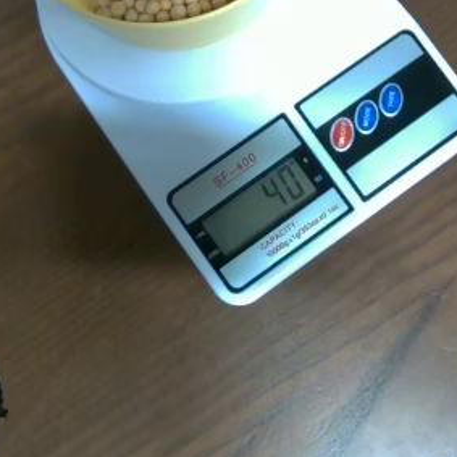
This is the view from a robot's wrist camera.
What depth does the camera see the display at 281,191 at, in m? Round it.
About 0.24 meters

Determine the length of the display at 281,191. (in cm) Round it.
About 5 centimeters

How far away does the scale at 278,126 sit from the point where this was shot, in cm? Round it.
About 24 centimeters

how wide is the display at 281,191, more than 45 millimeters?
No

